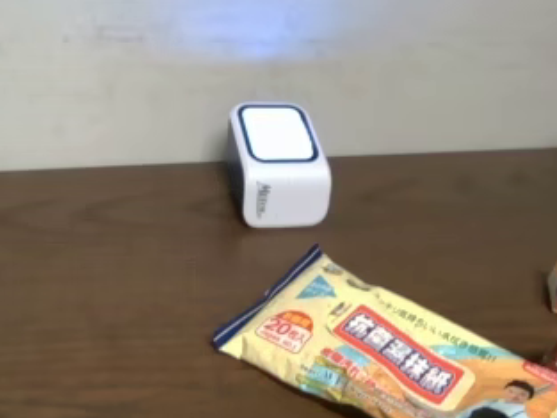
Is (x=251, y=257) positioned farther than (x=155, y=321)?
Yes

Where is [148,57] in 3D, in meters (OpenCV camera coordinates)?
(-0.138, -0.158, 0.604)

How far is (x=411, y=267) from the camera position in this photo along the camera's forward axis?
21.92 inches

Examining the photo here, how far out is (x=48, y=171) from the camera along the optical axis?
61.8 centimetres

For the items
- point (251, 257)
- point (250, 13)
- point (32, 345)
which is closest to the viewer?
point (32, 345)

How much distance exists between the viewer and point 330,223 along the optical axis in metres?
0.607

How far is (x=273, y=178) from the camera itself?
1.801 ft

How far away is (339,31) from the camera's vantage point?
2.183 feet

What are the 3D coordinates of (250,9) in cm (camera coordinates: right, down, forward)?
(-3.2, -20.7, 61.8)

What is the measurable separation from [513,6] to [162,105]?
16.72 inches

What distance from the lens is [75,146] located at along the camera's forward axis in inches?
24.53

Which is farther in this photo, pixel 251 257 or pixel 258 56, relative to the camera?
pixel 258 56

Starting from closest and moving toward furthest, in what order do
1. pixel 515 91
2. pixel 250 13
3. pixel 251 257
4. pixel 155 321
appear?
pixel 155 321, pixel 251 257, pixel 250 13, pixel 515 91

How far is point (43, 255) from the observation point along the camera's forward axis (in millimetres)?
487

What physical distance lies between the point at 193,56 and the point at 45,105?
0.540 feet

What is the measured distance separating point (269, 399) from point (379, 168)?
0.411 metres

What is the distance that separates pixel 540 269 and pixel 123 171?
438 millimetres

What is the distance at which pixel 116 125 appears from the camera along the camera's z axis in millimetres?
628

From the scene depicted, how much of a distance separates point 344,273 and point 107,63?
0.333 m

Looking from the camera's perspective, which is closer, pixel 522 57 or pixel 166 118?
pixel 166 118

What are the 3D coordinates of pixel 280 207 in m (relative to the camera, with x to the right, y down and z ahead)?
(-0.001, -0.001, 0.566)

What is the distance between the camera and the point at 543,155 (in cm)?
84.6

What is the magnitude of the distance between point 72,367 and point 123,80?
13.11 inches
